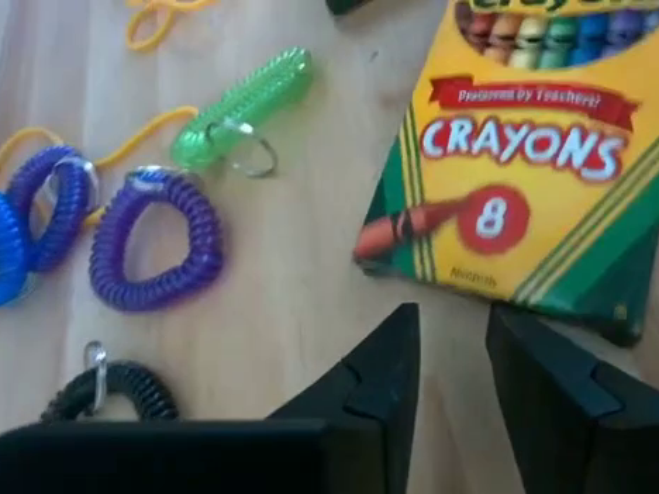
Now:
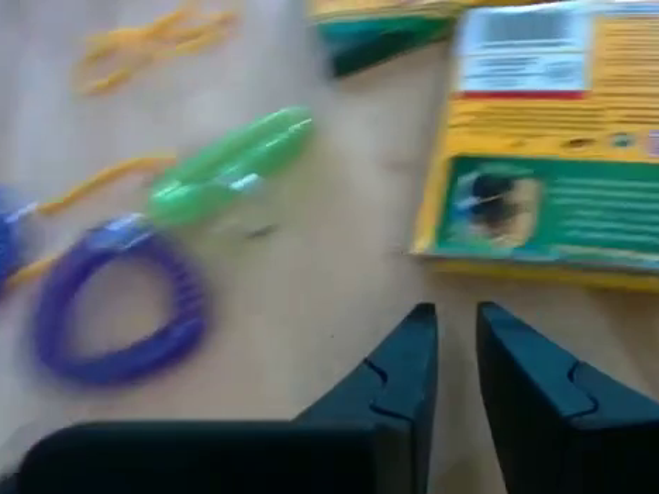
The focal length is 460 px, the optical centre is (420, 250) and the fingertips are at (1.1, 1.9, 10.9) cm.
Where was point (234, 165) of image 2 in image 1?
[245, 110]
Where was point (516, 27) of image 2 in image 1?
out of view
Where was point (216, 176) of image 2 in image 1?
[228, 122]
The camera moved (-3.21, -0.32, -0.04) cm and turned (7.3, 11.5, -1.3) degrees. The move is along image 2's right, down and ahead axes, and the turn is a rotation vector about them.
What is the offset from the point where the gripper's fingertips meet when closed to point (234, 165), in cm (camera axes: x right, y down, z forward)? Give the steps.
Match in image 1: (245, 110)
Lens distortion: small
Without the rotation = (245, 110) rotated by (-7.3, -11.5, 1.3) degrees = (140, 156)
Disparity in x = 140 − 234 = -94 px
Pixels from centre = 140 − 420 = -280 px
Depth = (focal length × move right − pixels from centre × move ahead) / disparity = (460 × (-3.21) − (-280) × (-0.04)) / (-94) = (-1476.6 − 11.2) / (-94) = -1487.8 / (-94) = 15.8 cm
Right of the camera = (x − centre x) × depth / focal length = (234 − 420) × 15.8 / 460 = -6.4 cm
Down from the camera = (y − centre y) × depth / focal length = (165 − 250) × 15.8 / 460 = -2.9 cm
Offset = (right, down, depth) − fingertips = (-6.4, -2.9, 15.8) − (1.1, 1.9, 10.9) = (-7.5, -4.8, 4.9) cm
Between the fingers? no
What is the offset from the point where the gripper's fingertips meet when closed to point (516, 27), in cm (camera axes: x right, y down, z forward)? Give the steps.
Match in image 1: out of view, so can't triangulate
Estimated depth ≈ 14.8 cm
Right of the camera = (x − centre x) × depth / focal length = (516 − 420) × 14.8 / 460 = 3.1 cm
Down from the camera = (y − centre y) × depth / focal length = (27 − 250) × 14.8 / 460 = -7.2 cm
Offset = (right, down, depth) − fingertips = (3.1, -7.2, 14.8) − (1.1, 1.9, 10.9) = (2.0, -9.1, 3.9) cm
Between the fingers? no
